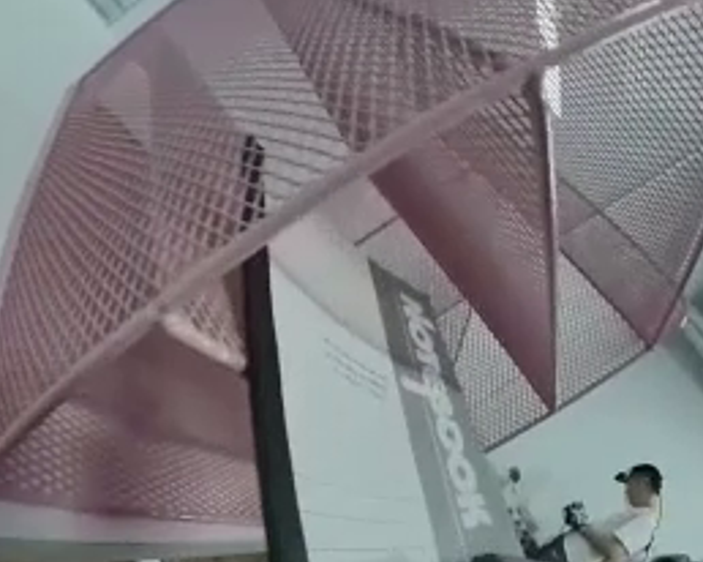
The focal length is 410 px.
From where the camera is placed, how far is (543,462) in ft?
8.310

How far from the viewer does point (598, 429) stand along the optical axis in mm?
2528

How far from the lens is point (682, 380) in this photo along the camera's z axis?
98.56 inches

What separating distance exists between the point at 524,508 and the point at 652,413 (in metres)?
1.213

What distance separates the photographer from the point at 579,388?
23.0 centimetres

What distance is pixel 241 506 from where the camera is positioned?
17.3 centimetres

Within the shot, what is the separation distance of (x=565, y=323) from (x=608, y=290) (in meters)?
0.037

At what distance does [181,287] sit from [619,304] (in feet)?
0.859

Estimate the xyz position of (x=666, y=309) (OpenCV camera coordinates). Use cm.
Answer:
(17.1, 1.0, 18.9)

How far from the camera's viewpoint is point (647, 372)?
8.626 feet

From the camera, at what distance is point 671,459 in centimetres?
223.6

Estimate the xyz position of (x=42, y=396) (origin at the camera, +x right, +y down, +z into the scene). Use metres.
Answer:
(-0.064, 0.021, 0.072)

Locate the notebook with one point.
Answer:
(374, 473)

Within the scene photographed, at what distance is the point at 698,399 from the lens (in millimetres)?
2383
